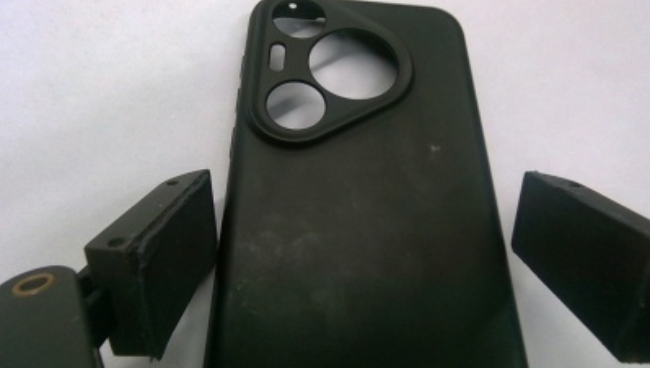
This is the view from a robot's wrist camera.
Distance of the case near (x=365, y=201) from camera < 200 millimetres? Answer: yes
What's the distance from my viewpoint to the spot at pixel (x=199, y=337)? [mm] Answer: 86 millimetres
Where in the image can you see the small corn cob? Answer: I don't see any small corn cob in this image.
